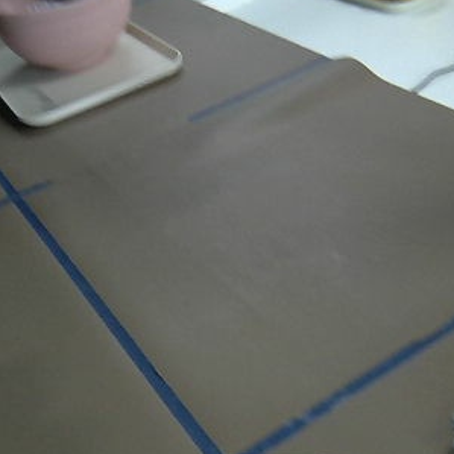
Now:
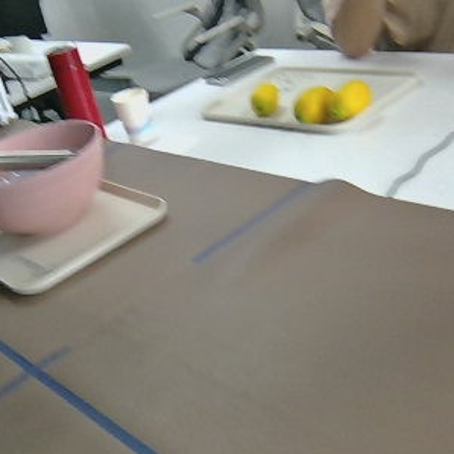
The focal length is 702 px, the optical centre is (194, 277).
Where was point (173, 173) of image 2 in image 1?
[204, 29]
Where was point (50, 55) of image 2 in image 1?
out of view
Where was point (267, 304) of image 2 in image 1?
[240, 173]
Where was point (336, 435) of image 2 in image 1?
[251, 301]
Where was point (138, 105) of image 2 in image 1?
out of view
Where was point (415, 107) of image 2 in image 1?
out of view
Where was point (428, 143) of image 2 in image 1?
out of view
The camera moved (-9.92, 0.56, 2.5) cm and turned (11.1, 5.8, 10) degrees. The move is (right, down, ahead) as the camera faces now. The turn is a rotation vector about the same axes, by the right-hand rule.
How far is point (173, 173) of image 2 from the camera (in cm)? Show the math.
Same point in image 1: (204, 29)
Lens distortion: small
Without the rotation = (204, 29) rotated by (-11.1, -5.8, -10) degrees = (104, 180)
Parallax in x = 104 - 173 = -69 px
Pixels from centre = 104 - 194 = -90 px
Depth = (focal length * move right - pixels from centre * move ahead) / parallax = (702 * (-9.92) - (-90) * 2.5) / (-69) = (-6963.84 - (-225)) / (-69) = -6738.84 / (-69) = 97.7 cm
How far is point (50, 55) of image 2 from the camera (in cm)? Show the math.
Same point in image 1: out of view, so can't triangulate
Depth by eye ~ 127.8 cm
